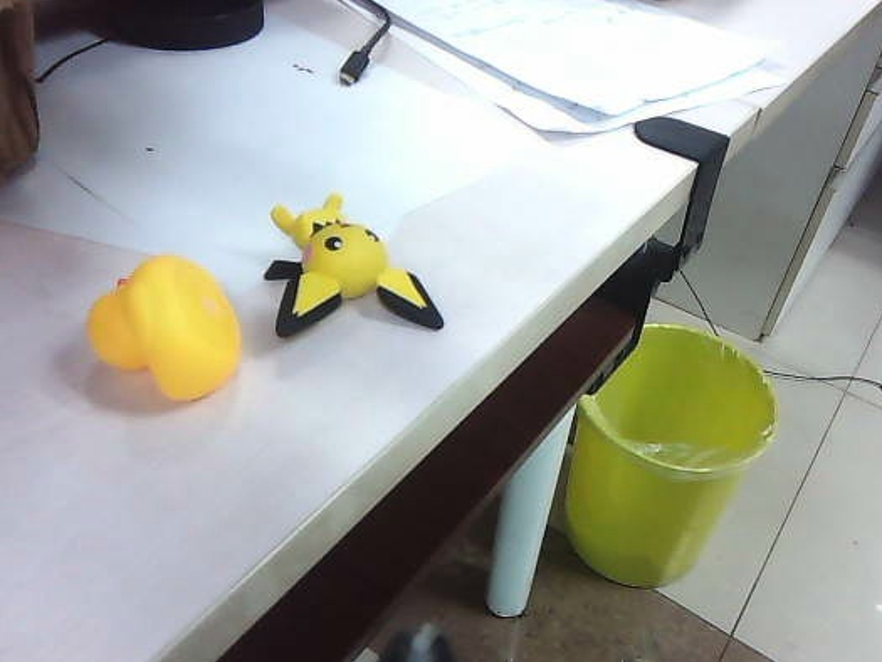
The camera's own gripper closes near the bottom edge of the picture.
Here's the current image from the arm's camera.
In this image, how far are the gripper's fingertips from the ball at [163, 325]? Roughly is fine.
178 millimetres.
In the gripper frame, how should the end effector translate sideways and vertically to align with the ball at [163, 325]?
96 millimetres left, 29 millimetres down.
